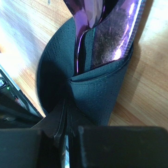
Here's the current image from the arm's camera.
The utensils at (x=110, y=38) is positioned to the gripper's right.
The z-distance from the camera to the utensils at (x=110, y=38) is 6 centimeters.
